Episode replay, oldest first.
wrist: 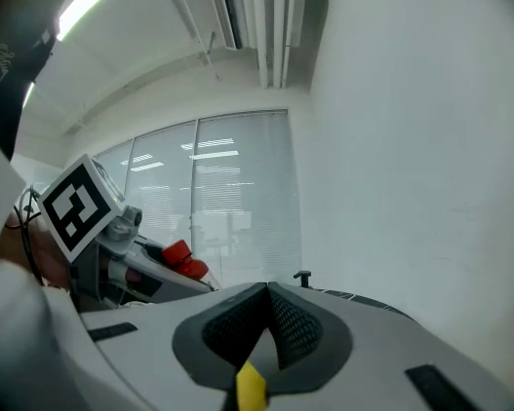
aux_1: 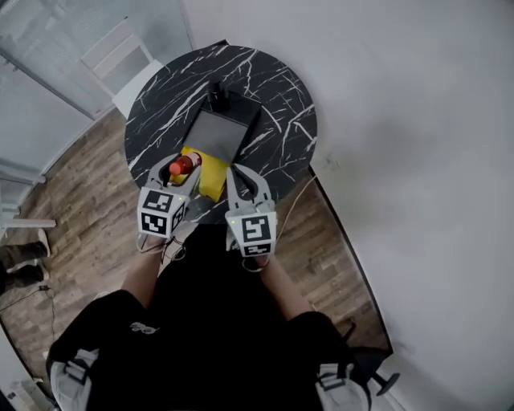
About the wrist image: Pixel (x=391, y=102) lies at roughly 15.3 inches from the camera.
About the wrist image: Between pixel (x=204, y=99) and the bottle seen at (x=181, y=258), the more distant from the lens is pixel (x=204, y=99).
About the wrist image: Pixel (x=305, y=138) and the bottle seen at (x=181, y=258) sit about 62.5 inches from each other.
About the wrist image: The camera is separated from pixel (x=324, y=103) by 44.9 inches.
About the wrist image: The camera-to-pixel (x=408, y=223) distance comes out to 14.7 inches.
